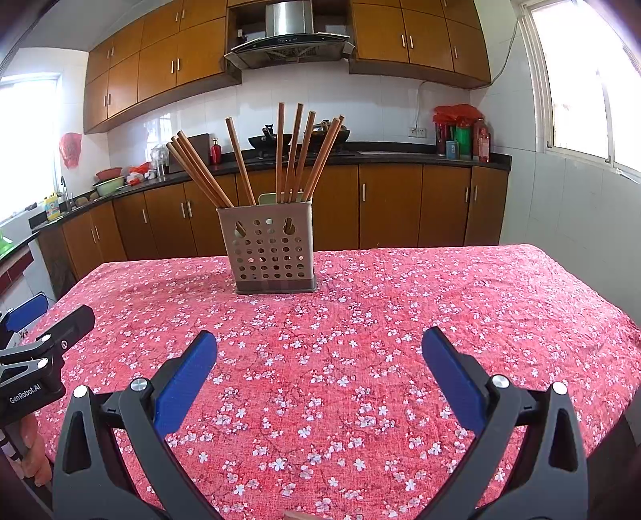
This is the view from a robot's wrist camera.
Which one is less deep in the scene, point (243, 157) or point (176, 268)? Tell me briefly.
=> Closer: point (176, 268)
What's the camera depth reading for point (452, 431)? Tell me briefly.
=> The camera is 6.2 in from point (452, 431).
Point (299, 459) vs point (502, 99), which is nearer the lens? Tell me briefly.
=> The closer one is point (299, 459).
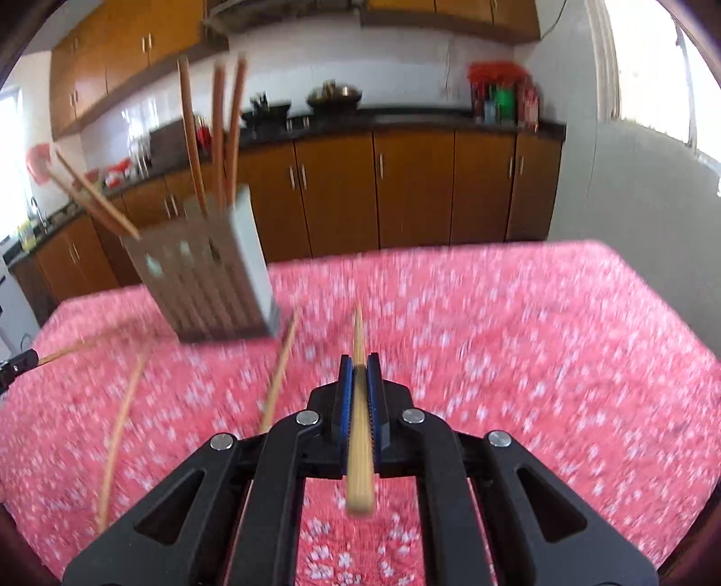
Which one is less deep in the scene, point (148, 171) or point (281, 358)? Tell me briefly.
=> Closer: point (281, 358)
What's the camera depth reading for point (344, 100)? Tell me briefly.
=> The camera is 47.7 in from point (344, 100).
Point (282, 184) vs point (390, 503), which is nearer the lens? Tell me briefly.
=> The closer one is point (390, 503).
